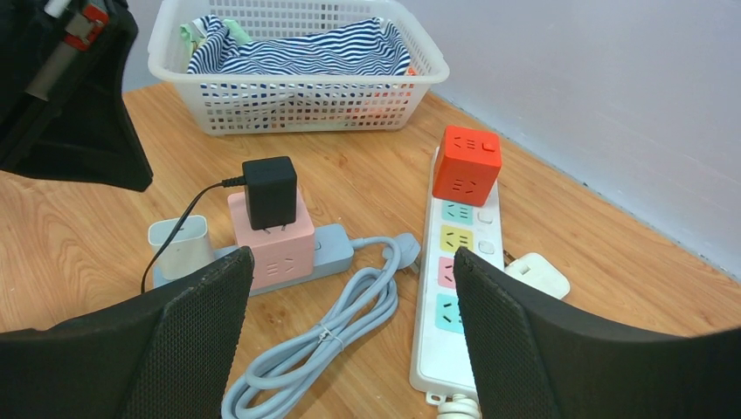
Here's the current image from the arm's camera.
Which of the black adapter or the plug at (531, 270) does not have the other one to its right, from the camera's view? the plug
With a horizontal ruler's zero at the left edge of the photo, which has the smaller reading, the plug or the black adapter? the black adapter
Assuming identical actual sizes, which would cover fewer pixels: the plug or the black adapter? the plug
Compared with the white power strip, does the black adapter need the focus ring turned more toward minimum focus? yes
